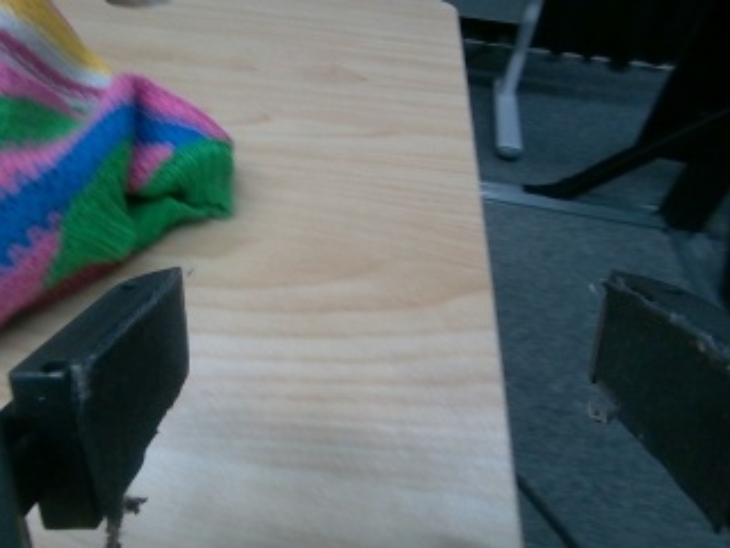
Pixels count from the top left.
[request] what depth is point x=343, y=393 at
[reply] about 0.148 m
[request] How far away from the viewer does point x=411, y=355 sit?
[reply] about 0.161 m
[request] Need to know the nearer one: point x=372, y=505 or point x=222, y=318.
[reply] point x=372, y=505
